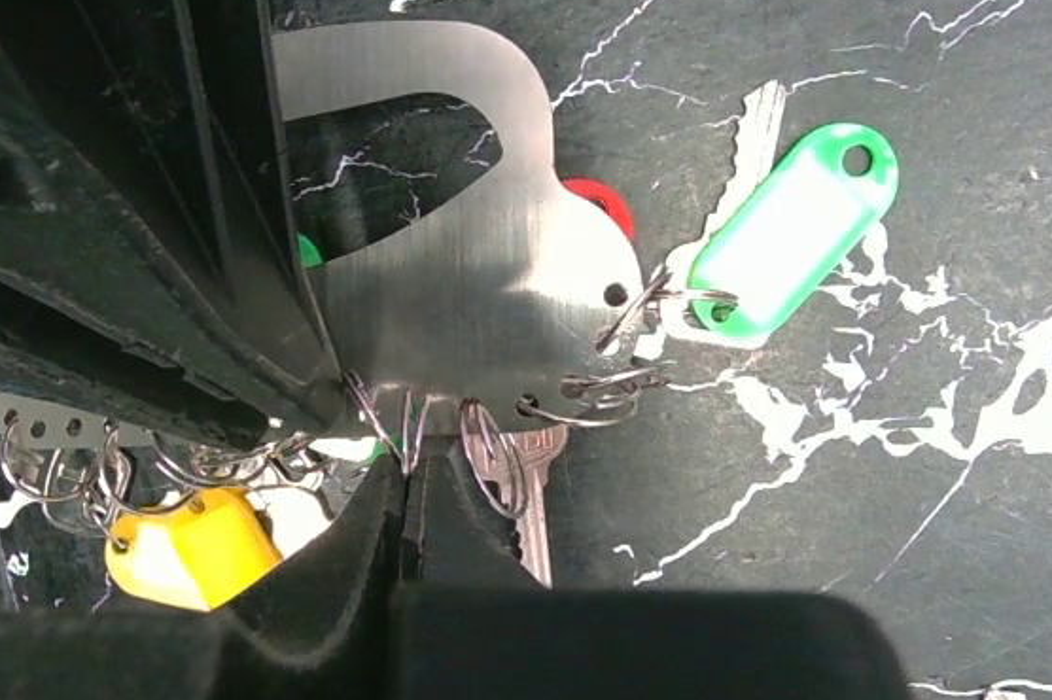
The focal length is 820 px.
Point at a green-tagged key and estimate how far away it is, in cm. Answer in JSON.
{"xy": [822, 197], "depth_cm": 15.7}
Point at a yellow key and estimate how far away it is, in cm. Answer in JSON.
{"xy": [188, 555], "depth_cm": 18.6}
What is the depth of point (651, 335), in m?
0.173
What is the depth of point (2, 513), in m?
0.206
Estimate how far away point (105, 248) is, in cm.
8.9
